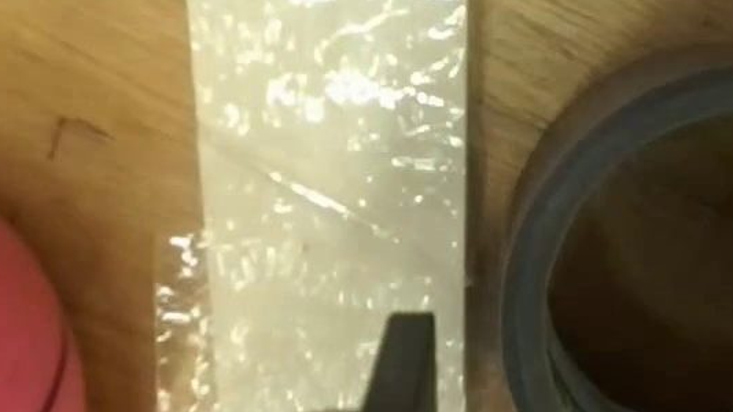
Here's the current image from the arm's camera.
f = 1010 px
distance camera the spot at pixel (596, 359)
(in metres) 0.222 metres
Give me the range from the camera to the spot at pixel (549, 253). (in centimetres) 17.0 centimetres
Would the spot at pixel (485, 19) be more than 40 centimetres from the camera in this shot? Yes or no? no
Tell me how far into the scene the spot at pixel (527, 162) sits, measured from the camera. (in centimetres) 21.4 centimetres
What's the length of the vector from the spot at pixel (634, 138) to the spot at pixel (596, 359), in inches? 3.0 inches
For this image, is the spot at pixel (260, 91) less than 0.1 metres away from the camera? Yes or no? no
